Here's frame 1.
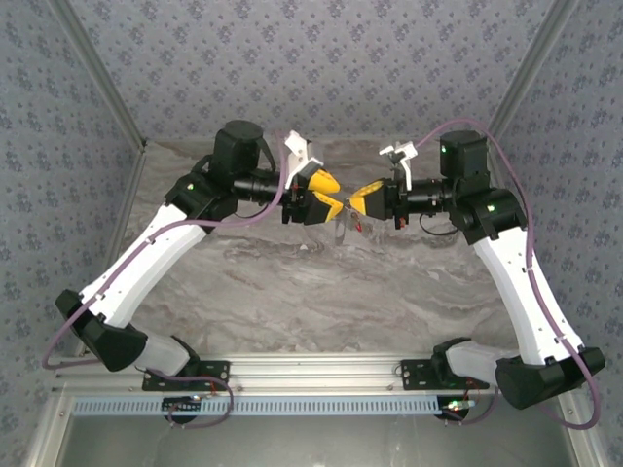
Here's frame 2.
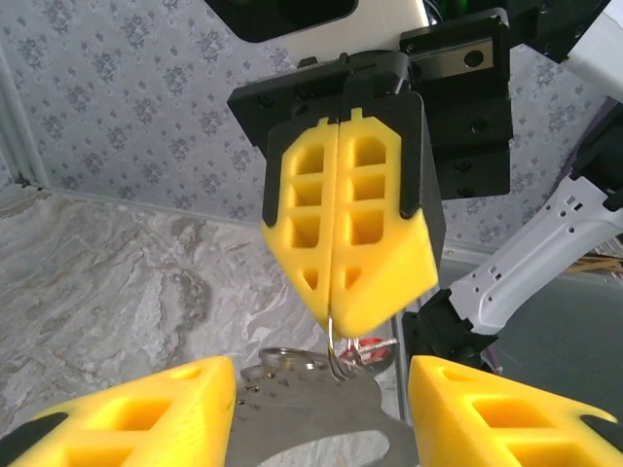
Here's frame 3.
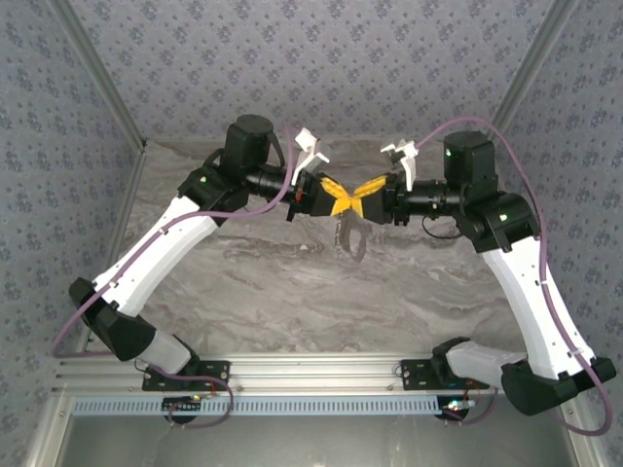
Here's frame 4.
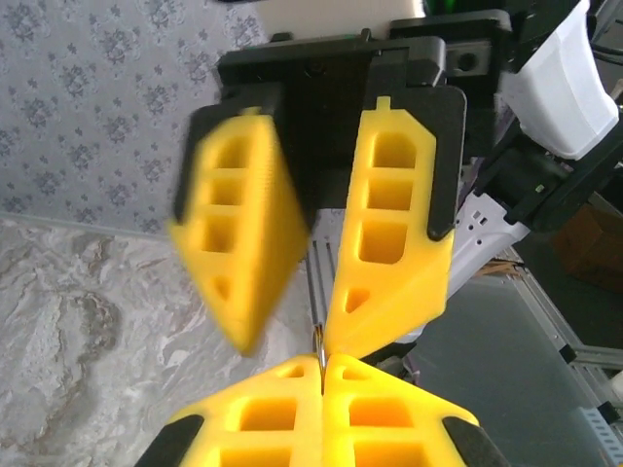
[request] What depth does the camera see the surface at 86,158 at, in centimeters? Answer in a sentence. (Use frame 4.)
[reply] The surface at 86,158 is at a depth of 64.0 centimetres.
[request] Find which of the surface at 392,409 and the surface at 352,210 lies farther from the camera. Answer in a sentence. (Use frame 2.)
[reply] Of the pair the surface at 392,409 and the surface at 352,210, the one farther out is the surface at 392,409.
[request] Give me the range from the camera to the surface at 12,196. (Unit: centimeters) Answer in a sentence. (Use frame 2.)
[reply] The estimated depth of the surface at 12,196 from the camera is 68.2 centimetres.
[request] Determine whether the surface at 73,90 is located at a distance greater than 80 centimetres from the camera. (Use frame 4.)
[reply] nope
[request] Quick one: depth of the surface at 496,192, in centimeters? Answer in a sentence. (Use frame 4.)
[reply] The photo places the surface at 496,192 at a depth of 40.6 centimetres.
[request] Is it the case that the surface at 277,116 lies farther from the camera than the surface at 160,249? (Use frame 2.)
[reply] nope
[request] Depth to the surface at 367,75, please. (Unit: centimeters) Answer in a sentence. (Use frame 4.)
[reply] The depth at the surface at 367,75 is 11.7 centimetres.
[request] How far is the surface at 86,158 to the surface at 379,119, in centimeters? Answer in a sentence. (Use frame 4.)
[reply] Going straight from the surface at 86,158 to the surface at 379,119 covers 68.1 centimetres.
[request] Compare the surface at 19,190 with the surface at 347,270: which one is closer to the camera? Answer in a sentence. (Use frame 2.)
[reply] When the surface at 19,190 and the surface at 347,270 are compared by distance to the camera, the closer is the surface at 347,270.
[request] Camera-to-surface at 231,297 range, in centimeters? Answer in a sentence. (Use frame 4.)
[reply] The surface at 231,297 lies at roughly 9.6 centimetres from the camera.
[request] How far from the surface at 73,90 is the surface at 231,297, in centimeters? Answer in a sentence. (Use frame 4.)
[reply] Taking depth into account, the surface at 231,297 and the surface at 73,90 are 63.1 centimetres apart.
